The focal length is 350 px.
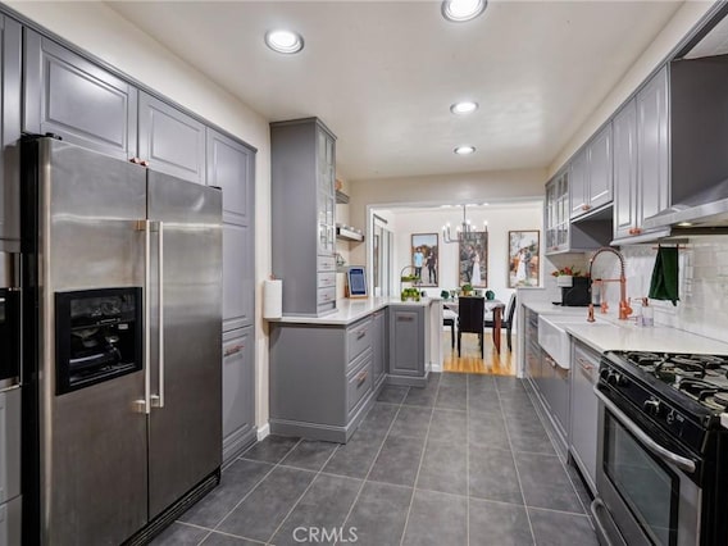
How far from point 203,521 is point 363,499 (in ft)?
2.76

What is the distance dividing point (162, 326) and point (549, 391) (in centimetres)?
287

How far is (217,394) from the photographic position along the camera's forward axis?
2.07 m

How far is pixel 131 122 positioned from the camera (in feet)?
5.63

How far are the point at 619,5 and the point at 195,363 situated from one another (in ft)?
8.82

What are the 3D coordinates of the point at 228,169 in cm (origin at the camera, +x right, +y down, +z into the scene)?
(-91, -70, 239)

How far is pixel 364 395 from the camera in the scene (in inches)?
125

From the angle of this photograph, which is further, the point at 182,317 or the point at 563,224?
the point at 563,224

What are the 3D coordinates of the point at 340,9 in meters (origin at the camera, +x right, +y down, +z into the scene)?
(-0.11, -1.21, 1.62)

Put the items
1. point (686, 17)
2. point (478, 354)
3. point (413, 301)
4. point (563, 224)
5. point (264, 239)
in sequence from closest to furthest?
point (686, 17) < point (264, 239) < point (563, 224) < point (413, 301) < point (478, 354)

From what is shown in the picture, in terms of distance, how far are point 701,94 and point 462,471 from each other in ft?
8.01

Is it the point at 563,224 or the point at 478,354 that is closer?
the point at 563,224

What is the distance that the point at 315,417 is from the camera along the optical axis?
2727mm

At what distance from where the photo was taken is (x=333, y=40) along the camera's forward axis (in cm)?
184

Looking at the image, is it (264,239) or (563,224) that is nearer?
(264,239)

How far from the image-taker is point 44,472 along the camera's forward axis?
1.25 meters

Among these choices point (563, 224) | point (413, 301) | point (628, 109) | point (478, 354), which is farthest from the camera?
point (478, 354)

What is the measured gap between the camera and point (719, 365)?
1427 millimetres

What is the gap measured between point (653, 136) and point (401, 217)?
576 cm

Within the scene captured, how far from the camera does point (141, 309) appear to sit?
161 cm

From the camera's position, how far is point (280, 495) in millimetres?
2030

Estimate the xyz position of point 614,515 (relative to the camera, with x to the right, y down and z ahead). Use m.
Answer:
(1.11, 1.08, 1.55)

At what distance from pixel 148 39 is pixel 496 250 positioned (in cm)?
642
